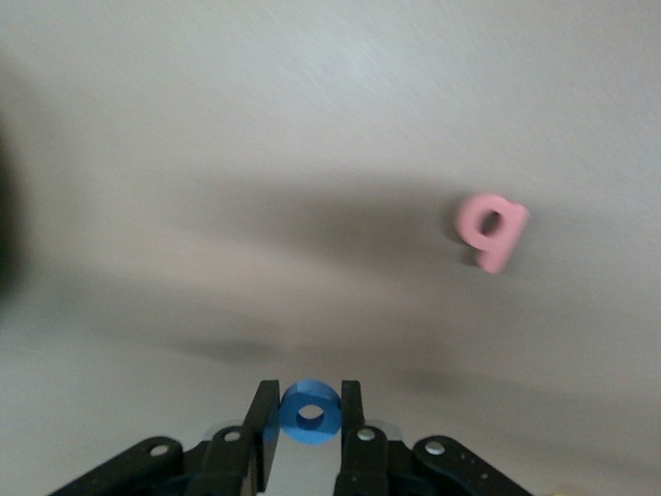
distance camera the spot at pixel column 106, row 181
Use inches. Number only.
7.4
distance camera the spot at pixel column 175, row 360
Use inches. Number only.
8.4
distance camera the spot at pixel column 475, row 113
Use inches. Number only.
6.6
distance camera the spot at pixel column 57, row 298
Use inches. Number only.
8.2
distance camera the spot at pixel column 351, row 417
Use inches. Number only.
5.1
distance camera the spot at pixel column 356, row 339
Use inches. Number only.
7.9
